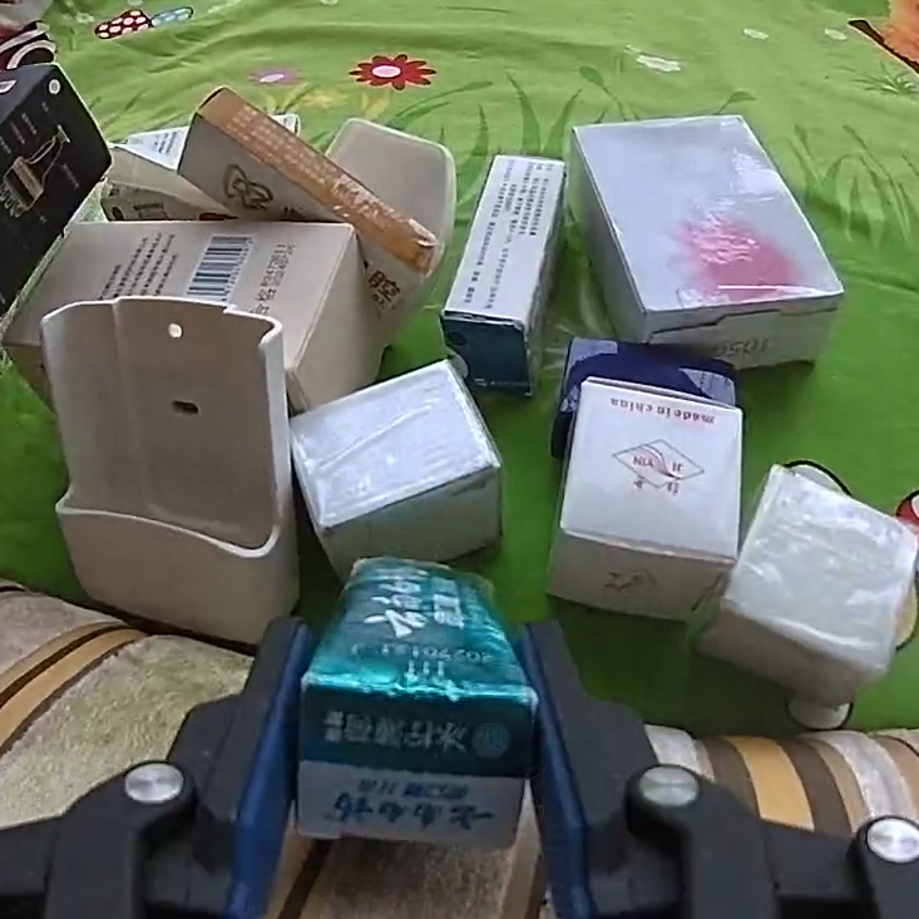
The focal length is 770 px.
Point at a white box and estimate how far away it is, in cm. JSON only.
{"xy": [643, 542], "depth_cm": 15.9}
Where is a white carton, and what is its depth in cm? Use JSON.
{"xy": [818, 587], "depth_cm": 15.5}
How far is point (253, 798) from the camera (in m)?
0.076
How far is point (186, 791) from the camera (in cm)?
7.4
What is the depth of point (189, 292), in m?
0.197
